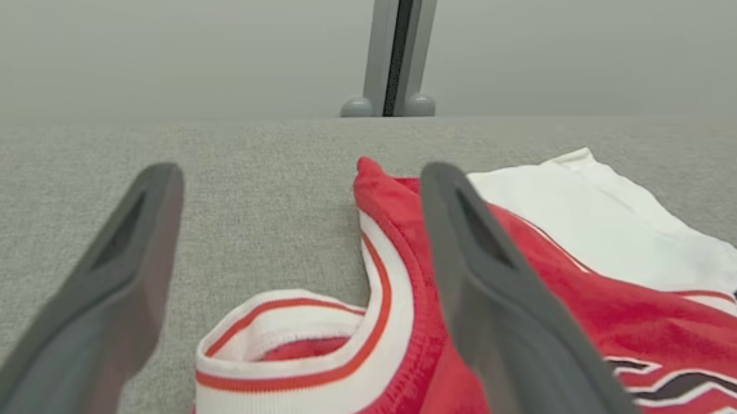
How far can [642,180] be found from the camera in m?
0.391

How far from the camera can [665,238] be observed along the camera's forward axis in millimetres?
322

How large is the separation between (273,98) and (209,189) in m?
0.412

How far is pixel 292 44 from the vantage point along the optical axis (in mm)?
695

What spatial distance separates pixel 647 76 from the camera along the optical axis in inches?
33.49

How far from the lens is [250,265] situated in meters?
0.283

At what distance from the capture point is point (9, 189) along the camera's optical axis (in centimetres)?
31.9

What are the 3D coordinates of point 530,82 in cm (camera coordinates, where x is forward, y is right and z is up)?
(81.9, 20.8, 16.1)

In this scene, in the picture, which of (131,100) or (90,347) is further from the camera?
(131,100)

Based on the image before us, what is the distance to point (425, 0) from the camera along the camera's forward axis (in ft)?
2.368

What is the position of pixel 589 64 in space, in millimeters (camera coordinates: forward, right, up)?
(821, 285, 184)

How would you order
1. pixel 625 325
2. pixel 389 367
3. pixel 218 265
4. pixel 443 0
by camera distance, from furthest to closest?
pixel 443 0 → pixel 218 265 → pixel 625 325 → pixel 389 367

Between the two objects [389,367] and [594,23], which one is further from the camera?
[594,23]

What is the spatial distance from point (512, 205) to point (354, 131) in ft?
0.418

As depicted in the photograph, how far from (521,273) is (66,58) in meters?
0.676

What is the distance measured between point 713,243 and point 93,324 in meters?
0.310

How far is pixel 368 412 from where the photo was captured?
192 mm

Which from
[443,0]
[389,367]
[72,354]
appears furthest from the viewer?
[443,0]

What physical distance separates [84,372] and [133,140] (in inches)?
13.53

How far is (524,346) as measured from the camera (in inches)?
2.94

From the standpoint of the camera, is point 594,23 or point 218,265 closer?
point 218,265

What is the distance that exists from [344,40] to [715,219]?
1.499ft

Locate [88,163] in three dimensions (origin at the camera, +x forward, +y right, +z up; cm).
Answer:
(35.1, -16.2, 2.4)
